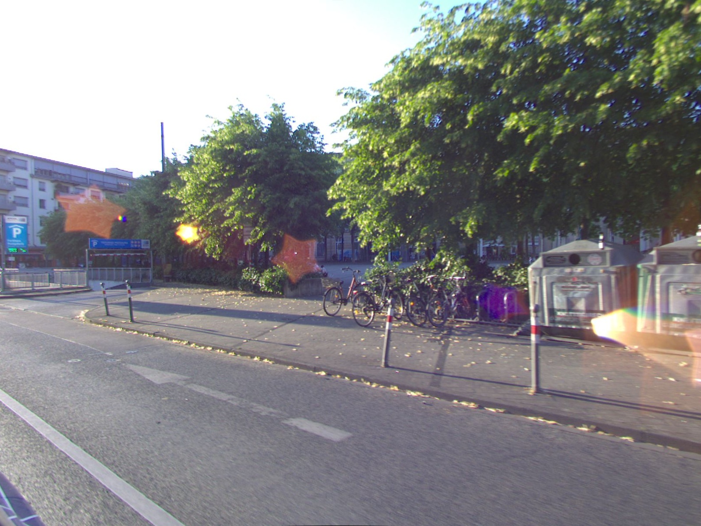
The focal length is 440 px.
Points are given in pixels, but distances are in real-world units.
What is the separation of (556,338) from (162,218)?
24703 mm

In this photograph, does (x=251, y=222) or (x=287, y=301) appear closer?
(x=287, y=301)

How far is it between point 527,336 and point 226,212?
1436cm

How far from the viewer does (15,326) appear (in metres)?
10.9

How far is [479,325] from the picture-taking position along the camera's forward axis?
347 inches

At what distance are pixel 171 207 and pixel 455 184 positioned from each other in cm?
2163

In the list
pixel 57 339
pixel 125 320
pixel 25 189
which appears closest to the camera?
pixel 57 339

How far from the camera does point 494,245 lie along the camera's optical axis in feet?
39.4

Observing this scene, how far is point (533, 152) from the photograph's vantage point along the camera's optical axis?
8.42 m

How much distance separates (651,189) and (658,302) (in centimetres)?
264

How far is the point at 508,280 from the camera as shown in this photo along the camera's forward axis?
9.39 metres

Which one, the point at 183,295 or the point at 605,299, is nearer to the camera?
the point at 605,299

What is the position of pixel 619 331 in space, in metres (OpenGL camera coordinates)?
(4.08, -1.01, -6.74)

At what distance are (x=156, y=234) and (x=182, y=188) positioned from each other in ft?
17.9

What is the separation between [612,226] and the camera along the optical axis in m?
9.04

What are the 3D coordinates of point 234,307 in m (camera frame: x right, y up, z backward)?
(-3.69, -1.36, -13.76)

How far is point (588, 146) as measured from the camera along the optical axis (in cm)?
767

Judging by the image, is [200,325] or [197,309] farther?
[197,309]

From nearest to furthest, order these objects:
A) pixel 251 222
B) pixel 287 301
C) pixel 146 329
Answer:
pixel 146 329 < pixel 287 301 < pixel 251 222

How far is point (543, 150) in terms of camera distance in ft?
25.5

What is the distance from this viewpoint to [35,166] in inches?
2718

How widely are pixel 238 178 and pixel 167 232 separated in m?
8.64

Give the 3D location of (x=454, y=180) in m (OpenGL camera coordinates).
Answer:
(2.44, 1.91, -10.41)
